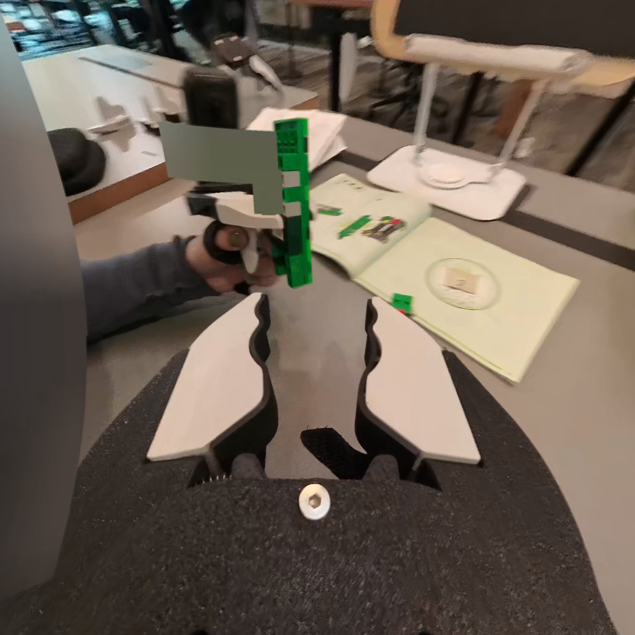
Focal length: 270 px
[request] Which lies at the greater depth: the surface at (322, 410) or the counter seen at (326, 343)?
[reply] I think the counter seen at (326, 343).
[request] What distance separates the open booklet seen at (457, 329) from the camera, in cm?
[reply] 28.7 centimetres.
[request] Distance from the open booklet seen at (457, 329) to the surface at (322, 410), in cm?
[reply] Straight line: 16.9 centimetres.
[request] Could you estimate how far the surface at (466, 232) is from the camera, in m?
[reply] Looks like 0.379 metres.
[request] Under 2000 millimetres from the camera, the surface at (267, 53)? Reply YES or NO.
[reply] NO
